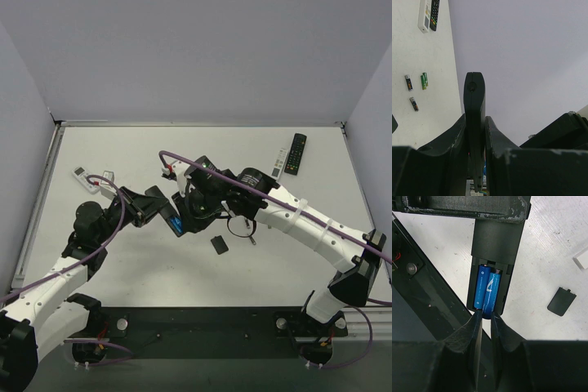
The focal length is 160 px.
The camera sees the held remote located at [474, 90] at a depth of 3.9 in.
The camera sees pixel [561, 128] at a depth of 7.5 in.
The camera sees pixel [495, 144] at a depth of 3.2 in.
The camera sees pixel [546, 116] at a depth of 32.3 in.
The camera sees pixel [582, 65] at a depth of 30.4 in.
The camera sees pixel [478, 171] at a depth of 5.6 in.
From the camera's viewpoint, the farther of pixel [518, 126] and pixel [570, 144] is pixel [518, 126].
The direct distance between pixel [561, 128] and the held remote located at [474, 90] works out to 5.4 in.
